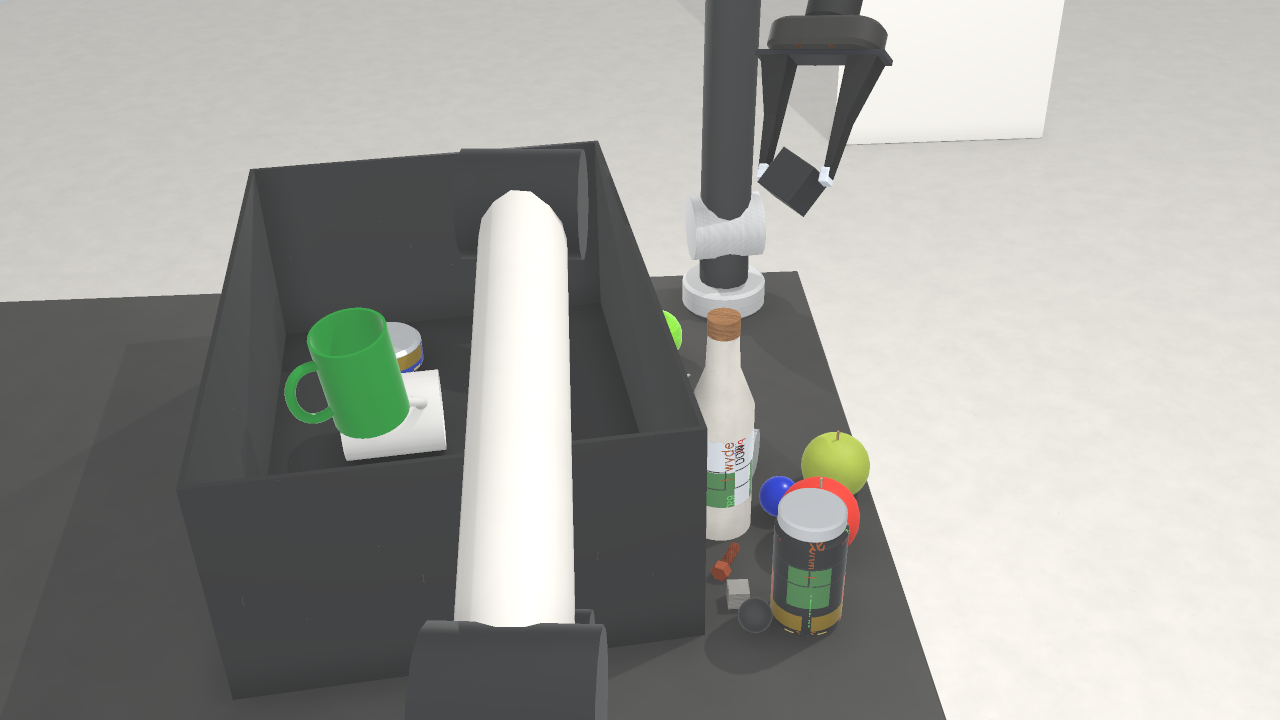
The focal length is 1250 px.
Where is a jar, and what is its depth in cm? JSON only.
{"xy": [809, 561], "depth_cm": 103.4}
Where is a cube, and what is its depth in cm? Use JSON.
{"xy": [792, 181], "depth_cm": 114.4}
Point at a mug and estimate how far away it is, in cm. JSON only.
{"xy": [354, 378], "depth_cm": 114.1}
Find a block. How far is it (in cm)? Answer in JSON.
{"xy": [737, 592], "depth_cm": 110.6}
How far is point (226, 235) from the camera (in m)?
3.284
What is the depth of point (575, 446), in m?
0.959
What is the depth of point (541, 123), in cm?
392.0
